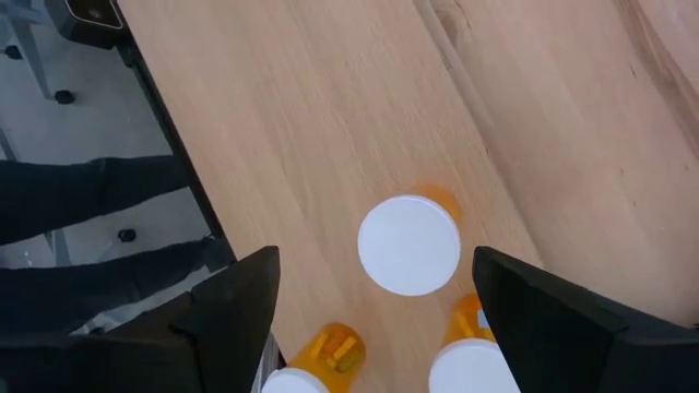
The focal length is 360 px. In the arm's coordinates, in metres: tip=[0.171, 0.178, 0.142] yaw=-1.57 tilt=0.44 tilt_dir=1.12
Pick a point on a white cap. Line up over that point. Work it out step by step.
White cap: at (409, 230)
Going straight down, the gripper lands at: (414, 225)
Gap right in the image ≈ -0.002 m
Gap up in the image ≈ -0.002 m
Image right, in the arm's axes = (cos(yaw), sin(yaw)) = (cos(-1.57), sin(-1.57)) = (0.001, -1.000)
Image up, in the arm's axes = (-sin(yaw), cos(yaw)) = (1.000, 0.001)
Move = gap right * image right + gap up * image up = -0.002 * (0.001, -1.000) + (-0.002) * (1.000, 0.001) = (-0.002, 0.002) m
Goal = tip + move = (0.171, 0.178) + (-0.002, 0.002) = (0.169, 0.180) m
Distance to move = sqrt((-0.002)^2 + 0.002^2) = 0.003 m
Lined up to begin with (within 0.02 m)? 0.003 < 0.02, so yes
